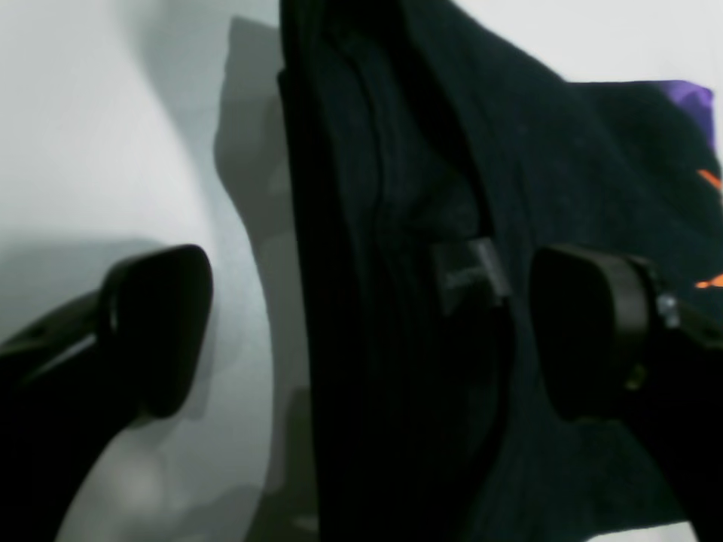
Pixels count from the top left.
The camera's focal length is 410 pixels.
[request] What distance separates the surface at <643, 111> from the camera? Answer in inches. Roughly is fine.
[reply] 9 in
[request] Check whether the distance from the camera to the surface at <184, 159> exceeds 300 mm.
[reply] nope
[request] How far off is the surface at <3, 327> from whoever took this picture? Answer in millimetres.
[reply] 103 mm
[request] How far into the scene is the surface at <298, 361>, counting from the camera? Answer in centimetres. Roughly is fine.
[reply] 13 cm
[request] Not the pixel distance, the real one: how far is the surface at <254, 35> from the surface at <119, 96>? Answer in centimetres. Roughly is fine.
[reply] 5 cm
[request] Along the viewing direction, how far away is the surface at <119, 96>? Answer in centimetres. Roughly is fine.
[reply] 12 cm
